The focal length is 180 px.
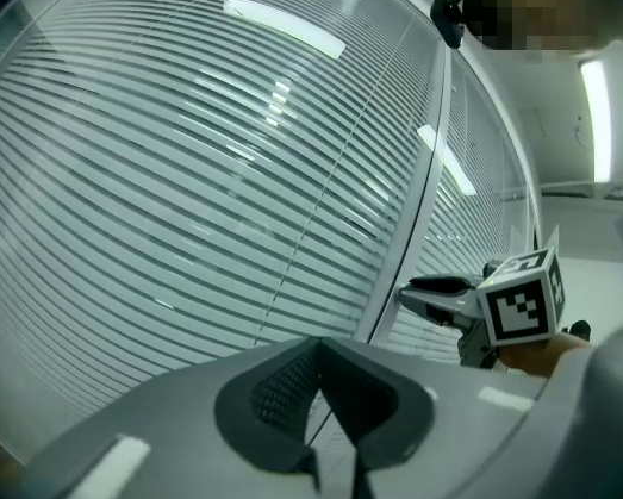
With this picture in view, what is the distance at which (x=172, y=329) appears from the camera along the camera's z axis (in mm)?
185

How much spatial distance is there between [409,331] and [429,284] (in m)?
0.158

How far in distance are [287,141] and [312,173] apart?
58mm

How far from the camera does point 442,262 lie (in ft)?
1.185

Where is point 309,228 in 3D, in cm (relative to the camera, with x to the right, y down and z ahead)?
(-0.3, -3.0, 24.7)

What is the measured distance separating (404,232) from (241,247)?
0.262 metres

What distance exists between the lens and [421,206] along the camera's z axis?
0.286m

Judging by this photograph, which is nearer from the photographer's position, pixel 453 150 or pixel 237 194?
pixel 237 194

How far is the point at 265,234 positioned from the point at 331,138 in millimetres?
178

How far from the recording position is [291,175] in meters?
0.234

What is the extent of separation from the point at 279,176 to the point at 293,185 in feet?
0.072

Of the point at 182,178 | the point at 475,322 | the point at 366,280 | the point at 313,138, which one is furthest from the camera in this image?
the point at 366,280

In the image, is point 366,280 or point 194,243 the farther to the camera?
point 366,280

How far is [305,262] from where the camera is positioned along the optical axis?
246mm

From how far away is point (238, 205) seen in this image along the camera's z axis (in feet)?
0.699

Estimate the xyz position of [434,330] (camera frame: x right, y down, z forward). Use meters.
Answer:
(0.304, 0.203, 0.368)

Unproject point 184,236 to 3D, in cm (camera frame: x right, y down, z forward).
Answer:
(-15.2, -1.6, 19.1)

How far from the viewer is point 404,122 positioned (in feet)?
0.991

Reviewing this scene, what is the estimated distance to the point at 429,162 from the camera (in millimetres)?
303

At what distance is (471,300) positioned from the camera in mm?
154

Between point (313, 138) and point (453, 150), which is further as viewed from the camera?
point (453, 150)

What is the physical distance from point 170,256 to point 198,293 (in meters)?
0.055

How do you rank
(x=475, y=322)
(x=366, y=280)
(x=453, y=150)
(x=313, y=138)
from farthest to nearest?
(x=453, y=150)
(x=366, y=280)
(x=313, y=138)
(x=475, y=322)
